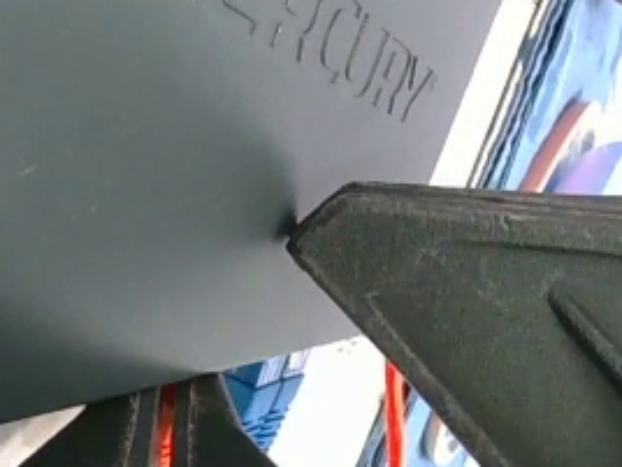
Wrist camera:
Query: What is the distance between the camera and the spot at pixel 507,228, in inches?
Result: 5.0
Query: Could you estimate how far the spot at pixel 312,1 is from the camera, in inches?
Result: 4.5
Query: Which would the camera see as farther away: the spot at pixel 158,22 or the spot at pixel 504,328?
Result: spot at pixel 504,328
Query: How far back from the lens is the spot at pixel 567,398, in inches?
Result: 5.4
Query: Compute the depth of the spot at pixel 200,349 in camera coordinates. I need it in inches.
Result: 4.9
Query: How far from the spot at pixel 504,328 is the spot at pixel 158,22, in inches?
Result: 2.8
